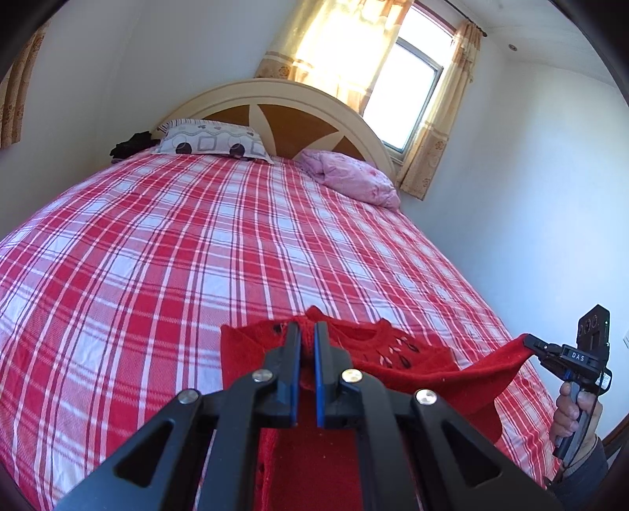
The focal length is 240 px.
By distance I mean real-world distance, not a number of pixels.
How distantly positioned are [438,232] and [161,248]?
2.265 metres

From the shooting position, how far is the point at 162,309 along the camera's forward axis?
286 millimetres

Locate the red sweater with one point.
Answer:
(397, 354)

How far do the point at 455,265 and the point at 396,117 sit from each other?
132.9 centimetres

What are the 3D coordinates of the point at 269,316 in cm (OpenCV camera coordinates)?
(-5.7, 7.3, 35.3)

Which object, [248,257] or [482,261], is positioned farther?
[482,261]

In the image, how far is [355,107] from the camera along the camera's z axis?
55.14 inches

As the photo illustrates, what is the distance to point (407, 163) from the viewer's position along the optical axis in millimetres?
1611

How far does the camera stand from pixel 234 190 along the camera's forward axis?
0.729 metres

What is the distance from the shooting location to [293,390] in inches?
2.81

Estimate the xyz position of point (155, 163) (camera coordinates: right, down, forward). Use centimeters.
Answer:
(-58.1, -39.9, 72.4)

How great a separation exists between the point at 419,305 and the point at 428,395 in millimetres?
540

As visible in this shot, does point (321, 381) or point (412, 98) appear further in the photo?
point (412, 98)

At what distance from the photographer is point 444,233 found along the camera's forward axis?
6.400 ft

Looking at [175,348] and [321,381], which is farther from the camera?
[175,348]

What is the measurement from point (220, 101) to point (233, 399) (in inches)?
66.75

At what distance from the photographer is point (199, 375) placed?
0.238m

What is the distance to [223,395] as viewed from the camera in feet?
0.226
